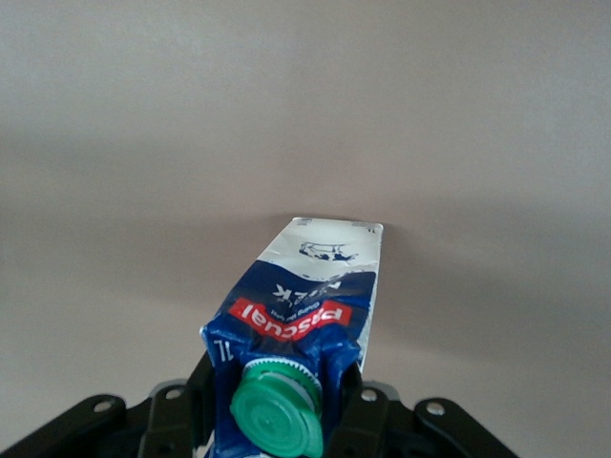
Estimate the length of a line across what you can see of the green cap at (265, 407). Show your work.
Physical size ≈ 3.1 cm
Opposite edges: (230, 407), (320, 407)
Apparent size = 320 - 230 = 90 px
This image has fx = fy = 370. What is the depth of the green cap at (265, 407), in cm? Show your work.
Depth = focal length * physical size / apparent size = 370 * 3.1 / 90 = 12.7 cm
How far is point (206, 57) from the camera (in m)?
0.306
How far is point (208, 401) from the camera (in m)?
0.127
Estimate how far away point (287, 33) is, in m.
0.293
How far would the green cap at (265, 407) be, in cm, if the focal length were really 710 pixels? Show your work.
Depth = focal length * physical size / apparent size = 710 * 3.1 / 90 = 24.5 cm
